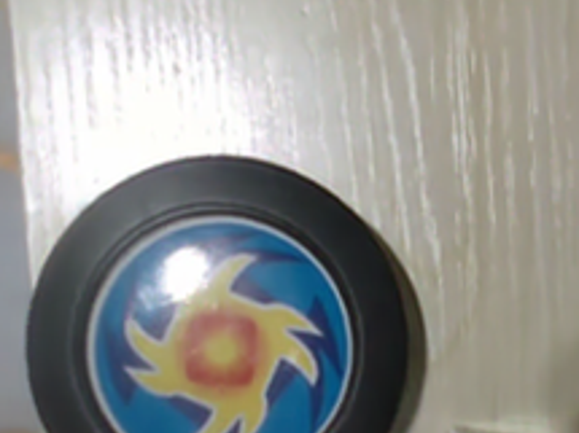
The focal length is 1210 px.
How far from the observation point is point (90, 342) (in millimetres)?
232

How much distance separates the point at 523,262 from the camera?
0.849 ft

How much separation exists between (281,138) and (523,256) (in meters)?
0.06

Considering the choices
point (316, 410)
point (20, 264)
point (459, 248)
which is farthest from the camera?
point (20, 264)

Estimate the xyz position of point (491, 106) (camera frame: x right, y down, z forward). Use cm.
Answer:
(4.3, -2.4, 26.1)

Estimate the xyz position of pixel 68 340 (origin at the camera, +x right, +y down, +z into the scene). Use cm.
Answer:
(-4.2, 2.4, 23.2)

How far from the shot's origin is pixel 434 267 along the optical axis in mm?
259

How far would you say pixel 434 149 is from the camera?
0.855 ft

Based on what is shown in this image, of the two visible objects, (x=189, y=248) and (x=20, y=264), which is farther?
(x=20, y=264)

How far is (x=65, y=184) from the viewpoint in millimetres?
263

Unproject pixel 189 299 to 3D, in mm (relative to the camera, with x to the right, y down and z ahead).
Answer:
(-19, 16, 230)

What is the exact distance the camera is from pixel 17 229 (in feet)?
1.30

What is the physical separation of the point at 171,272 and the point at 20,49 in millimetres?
67

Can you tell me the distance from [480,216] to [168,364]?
2.99 inches

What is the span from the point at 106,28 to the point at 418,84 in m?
0.07

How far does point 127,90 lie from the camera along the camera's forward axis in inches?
10.36

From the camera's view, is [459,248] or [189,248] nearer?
[189,248]

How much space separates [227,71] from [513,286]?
7.6cm

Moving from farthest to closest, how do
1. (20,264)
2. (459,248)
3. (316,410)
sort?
(20,264)
(459,248)
(316,410)

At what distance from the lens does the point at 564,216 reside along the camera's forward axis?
259mm

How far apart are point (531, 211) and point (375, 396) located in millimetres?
58

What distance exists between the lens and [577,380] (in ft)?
0.84
